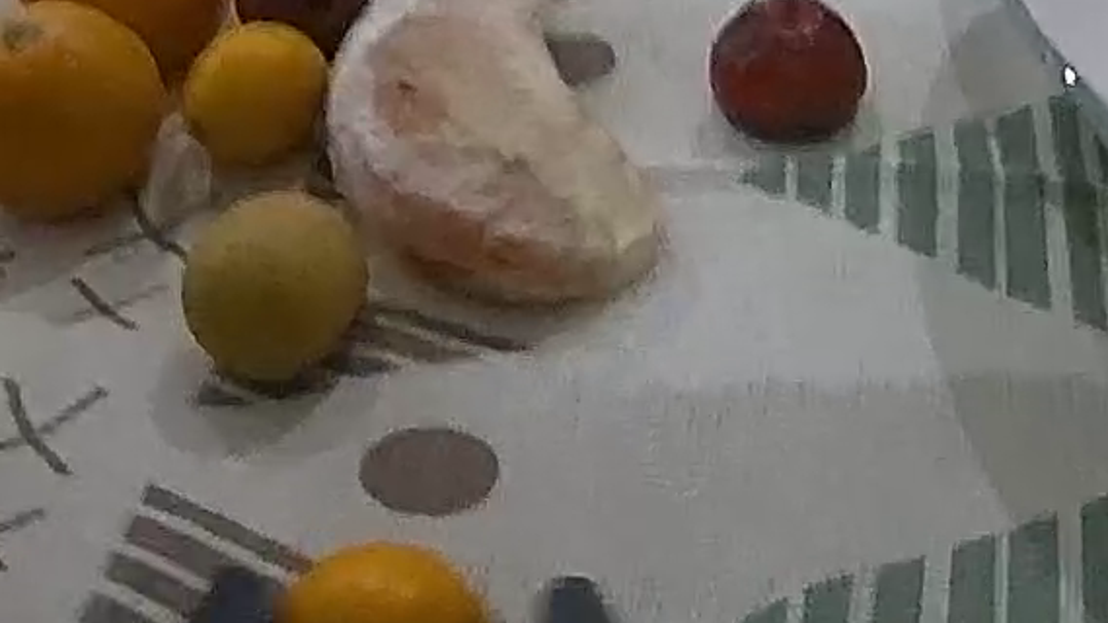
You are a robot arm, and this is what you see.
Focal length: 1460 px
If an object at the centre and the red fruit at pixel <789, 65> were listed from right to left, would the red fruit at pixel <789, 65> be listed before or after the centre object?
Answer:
Before
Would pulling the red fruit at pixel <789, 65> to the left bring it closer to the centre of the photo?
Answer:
Yes
